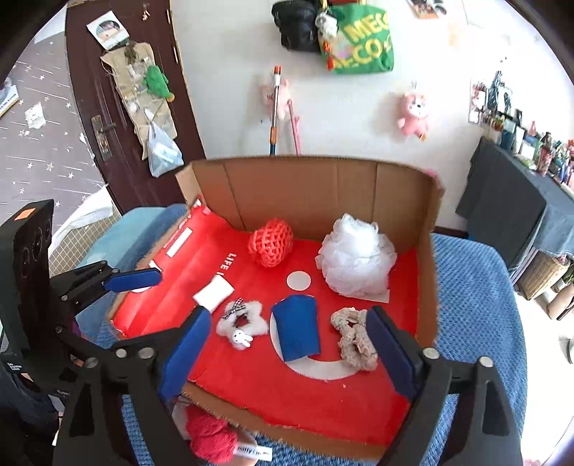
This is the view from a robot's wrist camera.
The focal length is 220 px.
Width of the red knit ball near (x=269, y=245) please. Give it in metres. ~0.067 metres
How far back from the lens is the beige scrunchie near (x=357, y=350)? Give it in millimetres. ~198 millimetres
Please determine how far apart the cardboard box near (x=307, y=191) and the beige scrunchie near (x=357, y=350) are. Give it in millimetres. ~202 millimetres
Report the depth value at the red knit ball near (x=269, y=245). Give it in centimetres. ~27.4 centimetres
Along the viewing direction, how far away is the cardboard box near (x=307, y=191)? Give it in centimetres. ~28.2 centimetres
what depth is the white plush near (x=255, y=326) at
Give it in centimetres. ~23.5 centimetres
